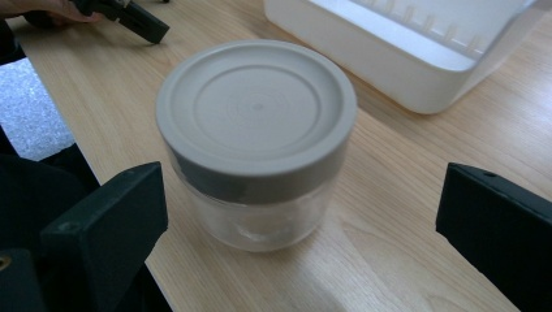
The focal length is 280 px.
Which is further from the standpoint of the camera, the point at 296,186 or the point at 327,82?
the point at 327,82

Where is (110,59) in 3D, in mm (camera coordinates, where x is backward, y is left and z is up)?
(-272, 160, 94)

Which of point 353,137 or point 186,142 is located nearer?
point 186,142

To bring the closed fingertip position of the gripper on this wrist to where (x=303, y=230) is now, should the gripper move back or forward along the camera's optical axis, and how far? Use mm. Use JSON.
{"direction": "forward", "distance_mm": 48}

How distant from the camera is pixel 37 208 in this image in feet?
0.727

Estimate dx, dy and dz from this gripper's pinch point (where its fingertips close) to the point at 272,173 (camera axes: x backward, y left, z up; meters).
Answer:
(0.023, 0.010, 0.001)

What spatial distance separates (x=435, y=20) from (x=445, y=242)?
0.241 m

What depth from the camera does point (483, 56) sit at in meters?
0.181

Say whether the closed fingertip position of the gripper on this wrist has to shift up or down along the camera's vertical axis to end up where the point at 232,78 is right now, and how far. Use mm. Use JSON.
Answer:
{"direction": "up", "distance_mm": 41}

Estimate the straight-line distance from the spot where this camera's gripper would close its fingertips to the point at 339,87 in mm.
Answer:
38

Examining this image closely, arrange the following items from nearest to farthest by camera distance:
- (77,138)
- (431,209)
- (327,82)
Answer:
(327,82), (431,209), (77,138)

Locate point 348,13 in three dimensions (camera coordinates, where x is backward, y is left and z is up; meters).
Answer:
(-0.330, -0.085, 0.167)

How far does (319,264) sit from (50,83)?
0.894 ft

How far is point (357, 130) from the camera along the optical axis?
0.716 ft

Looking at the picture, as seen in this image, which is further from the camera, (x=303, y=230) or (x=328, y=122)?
(x=303, y=230)

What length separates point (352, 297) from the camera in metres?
0.145

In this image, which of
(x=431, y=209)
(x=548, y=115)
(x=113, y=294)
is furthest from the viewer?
(x=548, y=115)

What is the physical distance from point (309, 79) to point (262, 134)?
0.035 metres

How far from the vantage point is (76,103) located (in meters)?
0.233

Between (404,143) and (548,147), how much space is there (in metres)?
0.109

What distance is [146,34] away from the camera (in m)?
0.274

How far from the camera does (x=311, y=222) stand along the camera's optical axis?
6.43 inches

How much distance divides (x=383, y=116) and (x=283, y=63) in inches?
5.13

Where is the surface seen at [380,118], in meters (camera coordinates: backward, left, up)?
(-0.226, -0.084, 0.029)

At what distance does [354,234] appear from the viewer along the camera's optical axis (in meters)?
0.166

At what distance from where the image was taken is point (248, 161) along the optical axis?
92 mm

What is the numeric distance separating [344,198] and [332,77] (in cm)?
8.9
